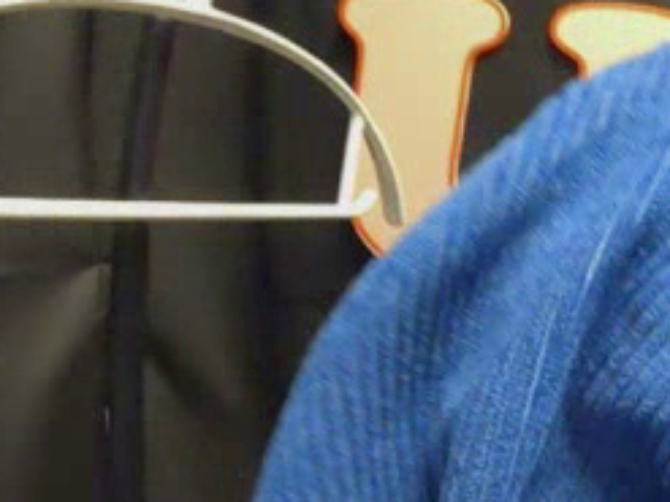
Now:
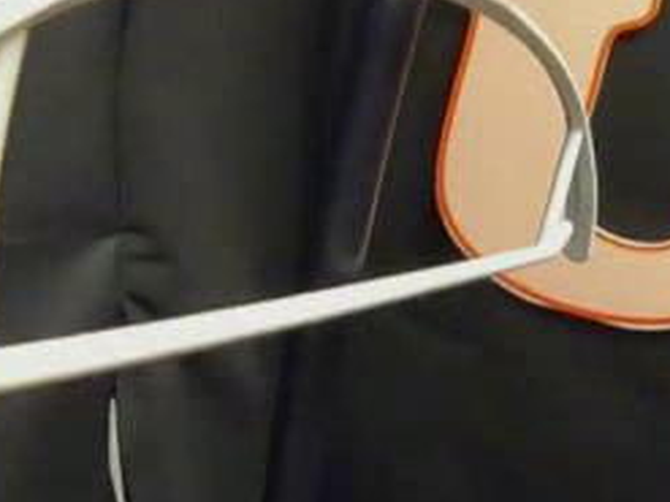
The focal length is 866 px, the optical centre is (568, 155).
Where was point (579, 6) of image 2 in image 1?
[442, 35]
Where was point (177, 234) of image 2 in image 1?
[153, 264]
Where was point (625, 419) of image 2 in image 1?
hidden
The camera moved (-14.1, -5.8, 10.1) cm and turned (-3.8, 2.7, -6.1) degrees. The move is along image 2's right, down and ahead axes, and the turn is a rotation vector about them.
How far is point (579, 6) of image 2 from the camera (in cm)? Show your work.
Match in image 1: (442, 35)
Lens distortion: too large to triangulate
Depth by eye ≈ 66.0 cm
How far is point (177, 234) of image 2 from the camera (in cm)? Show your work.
Match in image 1: (153, 264)
Lens distortion: too large to triangulate
Depth by eye ≈ 67.8 cm
